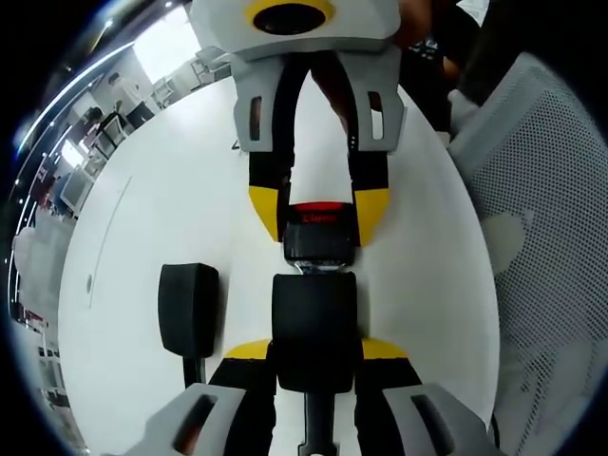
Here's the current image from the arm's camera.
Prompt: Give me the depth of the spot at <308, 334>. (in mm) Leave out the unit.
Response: 102

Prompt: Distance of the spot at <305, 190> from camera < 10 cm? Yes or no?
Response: no

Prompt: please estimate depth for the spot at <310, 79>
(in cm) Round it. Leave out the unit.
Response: 30

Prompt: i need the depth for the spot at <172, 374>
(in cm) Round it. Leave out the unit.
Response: 12

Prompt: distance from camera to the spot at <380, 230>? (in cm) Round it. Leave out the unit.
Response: 15

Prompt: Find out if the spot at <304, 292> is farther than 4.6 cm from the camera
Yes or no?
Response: yes

